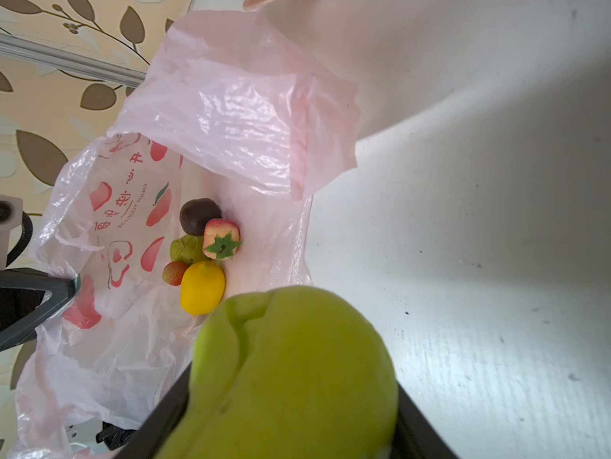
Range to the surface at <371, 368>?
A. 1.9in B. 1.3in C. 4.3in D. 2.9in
D. 2.9in
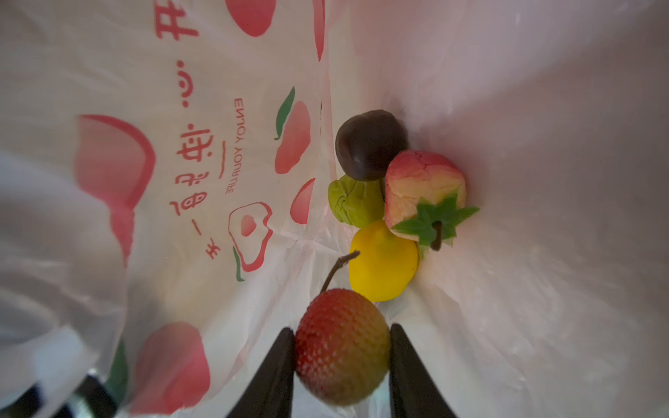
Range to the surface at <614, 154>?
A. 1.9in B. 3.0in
B. 3.0in
